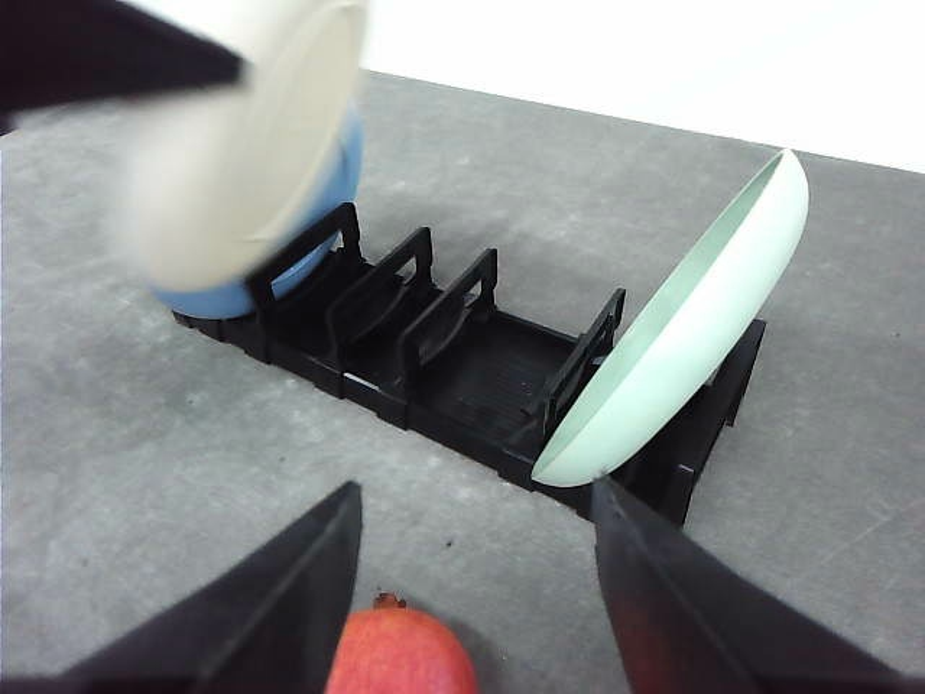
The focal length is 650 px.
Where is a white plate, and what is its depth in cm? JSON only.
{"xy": [698, 314], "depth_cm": 24.3}
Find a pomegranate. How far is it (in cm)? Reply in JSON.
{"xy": [396, 649], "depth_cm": 25.6}
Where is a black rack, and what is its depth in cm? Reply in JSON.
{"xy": [454, 369], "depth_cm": 45.4}
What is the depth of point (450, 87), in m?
0.83
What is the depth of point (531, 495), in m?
0.39
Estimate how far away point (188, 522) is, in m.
0.38
